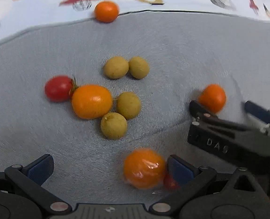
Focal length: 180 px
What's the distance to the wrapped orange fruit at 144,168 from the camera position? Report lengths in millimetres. 129 millimetres
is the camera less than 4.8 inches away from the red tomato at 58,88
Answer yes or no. no
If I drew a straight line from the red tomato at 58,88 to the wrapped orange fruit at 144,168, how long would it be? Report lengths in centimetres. 10.6 centimetres
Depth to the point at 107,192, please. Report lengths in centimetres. 13.3 centimetres
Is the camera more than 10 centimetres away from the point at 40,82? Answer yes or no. yes
